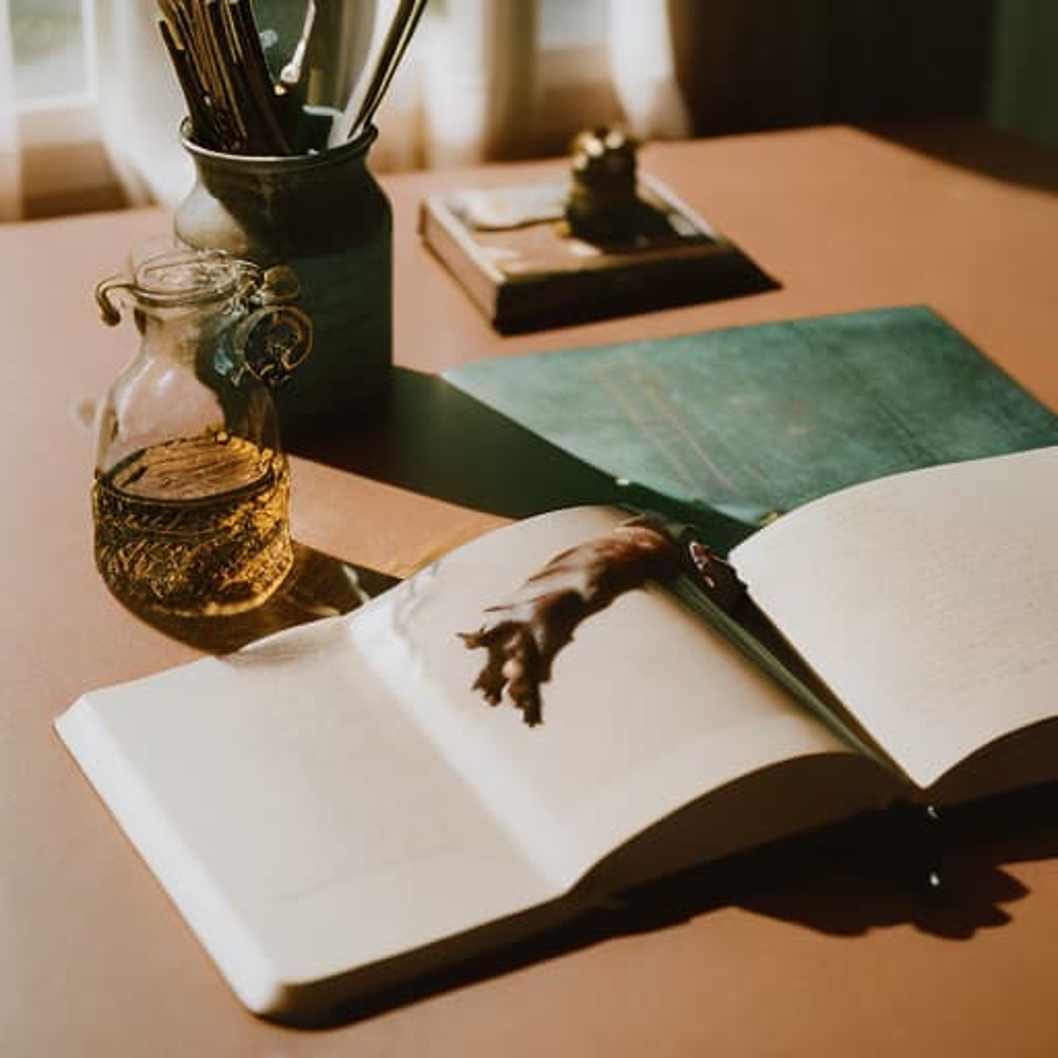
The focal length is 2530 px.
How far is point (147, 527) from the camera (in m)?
0.916
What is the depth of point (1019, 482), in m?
0.947
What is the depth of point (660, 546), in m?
0.887
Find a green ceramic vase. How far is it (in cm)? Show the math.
Location: (321, 257)
Opposite edges: (184, 125), (370, 410)
Size in the image = √((370 − 184)² + (410 − 125)²) = 340 px
Real size ≈ 13.5 cm
Depth = focal length × real size / size in the image = 2530 × 13.5 / 340 = 100.5 cm
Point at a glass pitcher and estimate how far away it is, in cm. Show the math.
Location: (197, 437)
Opposite edges: (184, 614), (213, 251)
Size in the image = √((213 − 184)² + (614 − 251)²) = 364 px
Real size ≈ 13.5 cm
Depth = focal length × real size / size in the image = 2530 × 13.5 / 364 = 93.8 cm
